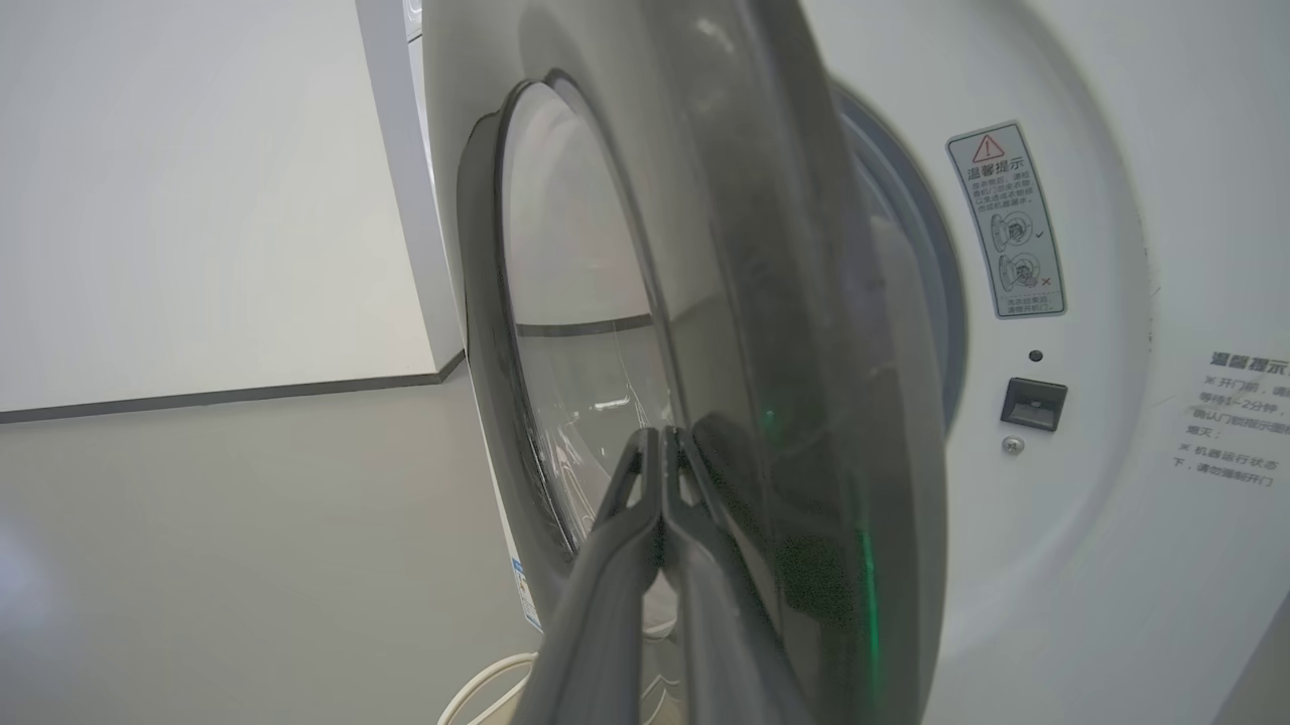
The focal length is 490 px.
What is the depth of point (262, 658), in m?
0.596
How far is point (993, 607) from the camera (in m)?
0.216
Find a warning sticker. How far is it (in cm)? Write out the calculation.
Pixel: (988, 152)
Edges: (983, 130), (1038, 314)
Size in the image = sqrt((1038 - 983)^2 + (314 - 130)^2) = 192 px
True size ≈ 7.0 cm
Depth = focal length * true size / size in the image = 490 * 7.0 / 192 = 17.9 cm
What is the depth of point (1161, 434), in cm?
15.4
